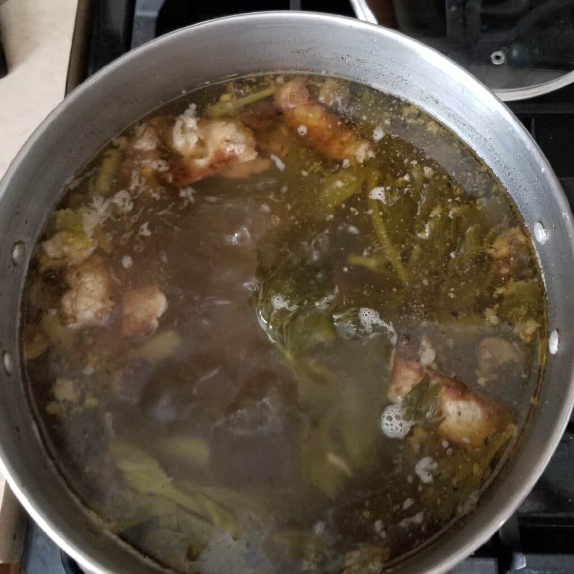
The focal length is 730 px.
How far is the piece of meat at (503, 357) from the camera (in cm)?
41.9
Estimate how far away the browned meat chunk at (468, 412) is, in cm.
40.5
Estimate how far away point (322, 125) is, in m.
0.447
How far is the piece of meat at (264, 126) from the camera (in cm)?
44.8
